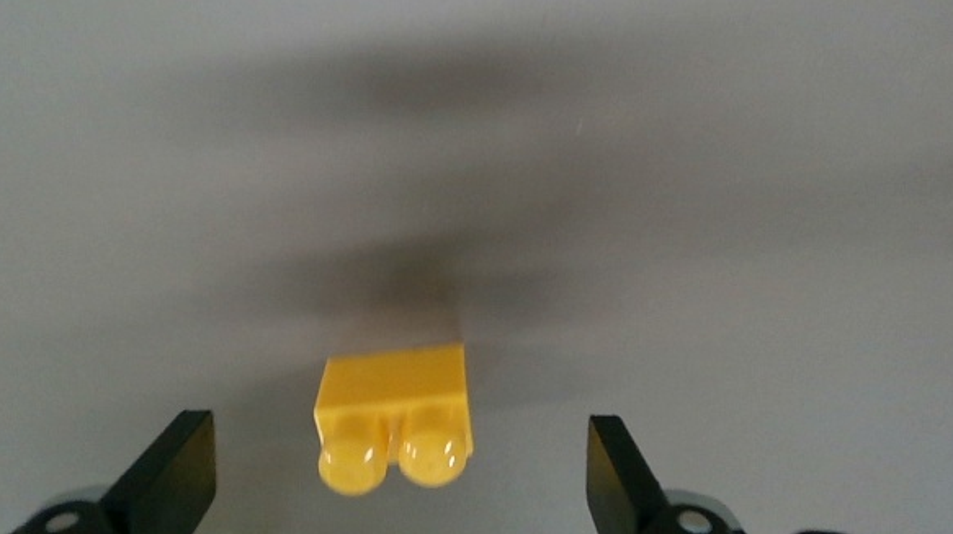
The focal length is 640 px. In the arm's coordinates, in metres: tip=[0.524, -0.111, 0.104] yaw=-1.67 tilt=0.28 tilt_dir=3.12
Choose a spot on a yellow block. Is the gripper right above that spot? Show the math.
Yellow block: at (396, 422)
Spot straight below the gripper: (412, 236)
Offset right in the picture ~ -0.008 m
Offset up in the picture ~ -0.066 m
Picture right, in the arm's axes = (cos(yaw), sin(yaw)) = (cos(-1.67), sin(-1.67)) = (-0.099, -0.995)
Picture up, in the arm's axes = (-sin(yaw), cos(yaw)) = (0.995, -0.099)
Move = offset right * picture right + offset up * picture up = -0.008 * (-0.099, -0.995) + (-0.066) * (0.995, -0.099) = (-0.065, 0.014) m
Goal = tip + move = (0.524, -0.111) + (-0.065, 0.014) = (0.459, -0.097) m
Distance to move = sqrt((-0.065)**2 + 0.014**2) = 0.066 m
Lined up (within 0.02 m)? 0.066 >= 0.02, so no
